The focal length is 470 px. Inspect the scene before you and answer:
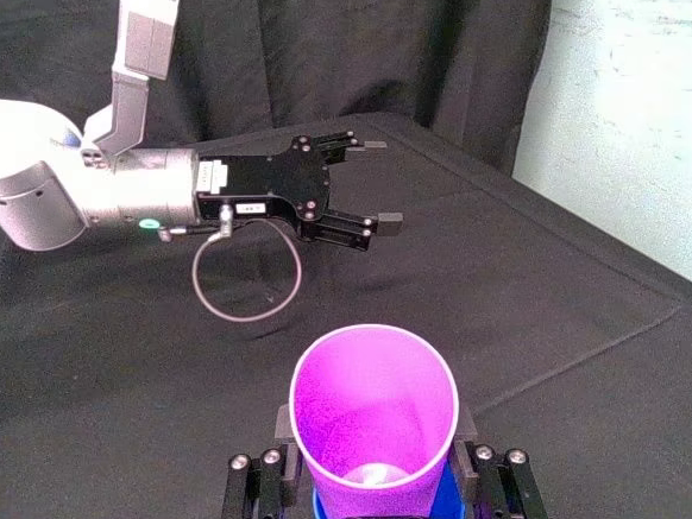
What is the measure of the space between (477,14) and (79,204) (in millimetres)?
685

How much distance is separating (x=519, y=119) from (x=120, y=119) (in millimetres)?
650

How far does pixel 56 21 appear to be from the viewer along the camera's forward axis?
0.626 meters

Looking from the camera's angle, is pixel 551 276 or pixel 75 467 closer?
pixel 75 467

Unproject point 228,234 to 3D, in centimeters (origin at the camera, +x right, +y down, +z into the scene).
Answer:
(-8.2, -1.7, 32.7)

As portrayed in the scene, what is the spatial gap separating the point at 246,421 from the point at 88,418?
0.114 m

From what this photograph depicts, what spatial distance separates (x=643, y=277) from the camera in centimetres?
43.7

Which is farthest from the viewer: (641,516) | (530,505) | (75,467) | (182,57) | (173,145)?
(173,145)

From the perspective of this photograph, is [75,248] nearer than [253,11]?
Yes

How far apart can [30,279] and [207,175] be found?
0.257 meters

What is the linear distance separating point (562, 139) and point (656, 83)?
0.187 meters

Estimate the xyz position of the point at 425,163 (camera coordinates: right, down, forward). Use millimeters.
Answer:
(109, -133, 652)

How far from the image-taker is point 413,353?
0.173 meters

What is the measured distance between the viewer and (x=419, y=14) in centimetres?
73.1

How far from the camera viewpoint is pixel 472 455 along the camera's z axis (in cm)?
15.3

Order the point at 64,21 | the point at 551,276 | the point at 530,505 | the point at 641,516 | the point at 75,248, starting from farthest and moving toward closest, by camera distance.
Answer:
1. the point at 64,21
2. the point at 75,248
3. the point at 551,276
4. the point at 641,516
5. the point at 530,505

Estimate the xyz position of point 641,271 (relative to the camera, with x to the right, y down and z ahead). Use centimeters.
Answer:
(28.1, 1.1, 44.4)

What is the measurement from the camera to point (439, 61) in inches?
31.21

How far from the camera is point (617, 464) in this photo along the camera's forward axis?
288 millimetres

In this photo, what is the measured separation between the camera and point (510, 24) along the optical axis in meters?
0.724

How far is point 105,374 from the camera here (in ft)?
1.174

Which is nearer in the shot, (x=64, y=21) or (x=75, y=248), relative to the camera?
(x=75, y=248)

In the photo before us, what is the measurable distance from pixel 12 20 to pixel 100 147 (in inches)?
19.13
